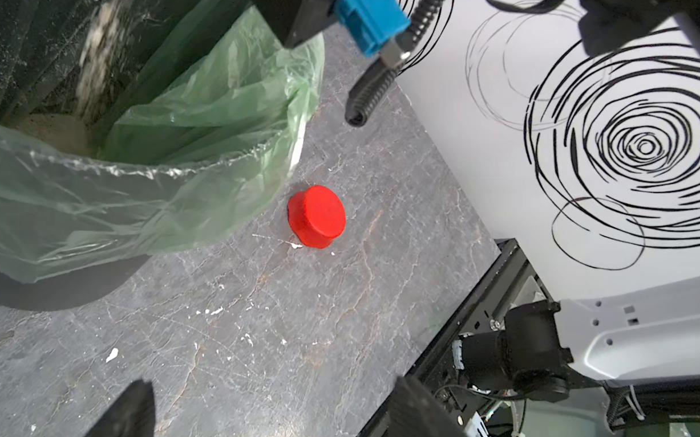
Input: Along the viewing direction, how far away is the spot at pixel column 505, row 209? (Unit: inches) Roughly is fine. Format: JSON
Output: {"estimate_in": 31}
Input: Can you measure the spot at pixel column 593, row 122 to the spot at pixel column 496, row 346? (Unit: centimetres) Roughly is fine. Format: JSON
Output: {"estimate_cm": 38}
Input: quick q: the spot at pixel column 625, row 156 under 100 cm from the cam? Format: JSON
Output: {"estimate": true}
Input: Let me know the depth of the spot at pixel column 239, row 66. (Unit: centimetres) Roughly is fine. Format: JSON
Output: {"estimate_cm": 19}
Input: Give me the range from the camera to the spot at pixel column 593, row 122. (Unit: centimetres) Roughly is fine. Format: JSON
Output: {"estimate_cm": 68}
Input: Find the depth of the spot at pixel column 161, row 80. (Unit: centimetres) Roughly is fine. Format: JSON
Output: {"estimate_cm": 24}
